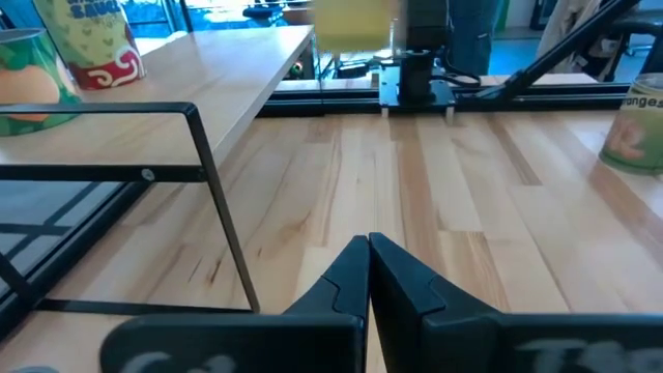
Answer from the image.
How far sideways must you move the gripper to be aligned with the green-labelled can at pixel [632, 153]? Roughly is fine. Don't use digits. right: thirteen inches
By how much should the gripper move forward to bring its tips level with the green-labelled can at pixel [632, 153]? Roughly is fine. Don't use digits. eleven inches
